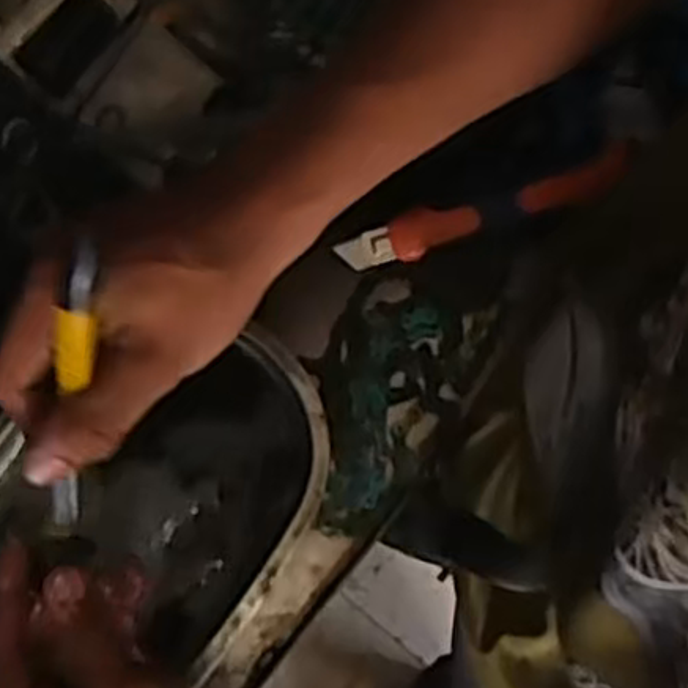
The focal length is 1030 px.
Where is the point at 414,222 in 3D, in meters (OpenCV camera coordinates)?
(0.038, -0.065, 0.555)

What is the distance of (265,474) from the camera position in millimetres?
541

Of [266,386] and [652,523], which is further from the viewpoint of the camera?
[266,386]

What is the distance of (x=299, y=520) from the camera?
0.52m

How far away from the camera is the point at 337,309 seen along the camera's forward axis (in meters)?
0.55

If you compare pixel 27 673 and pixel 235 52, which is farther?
pixel 235 52

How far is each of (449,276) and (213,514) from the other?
0.18 meters

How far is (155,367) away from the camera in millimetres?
376

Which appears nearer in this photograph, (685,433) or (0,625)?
(685,433)

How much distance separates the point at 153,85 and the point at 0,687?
332 mm

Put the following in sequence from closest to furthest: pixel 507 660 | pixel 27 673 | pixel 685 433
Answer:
pixel 685 433, pixel 27 673, pixel 507 660

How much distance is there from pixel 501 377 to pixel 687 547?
23.1 cm

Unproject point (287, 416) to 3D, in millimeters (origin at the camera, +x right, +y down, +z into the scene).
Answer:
(-30, 38, 545)

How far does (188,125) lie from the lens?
1.874ft

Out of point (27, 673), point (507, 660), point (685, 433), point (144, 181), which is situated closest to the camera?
point (685, 433)

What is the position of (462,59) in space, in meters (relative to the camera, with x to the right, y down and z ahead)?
(0.046, -0.111, 0.395)

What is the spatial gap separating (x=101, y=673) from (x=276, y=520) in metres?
0.15

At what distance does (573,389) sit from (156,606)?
23.5 cm

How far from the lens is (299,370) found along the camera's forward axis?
537 millimetres

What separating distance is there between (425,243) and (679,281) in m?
0.22

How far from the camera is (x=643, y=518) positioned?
1.096ft

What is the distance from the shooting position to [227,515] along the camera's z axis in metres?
0.54

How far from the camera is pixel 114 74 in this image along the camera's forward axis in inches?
22.51
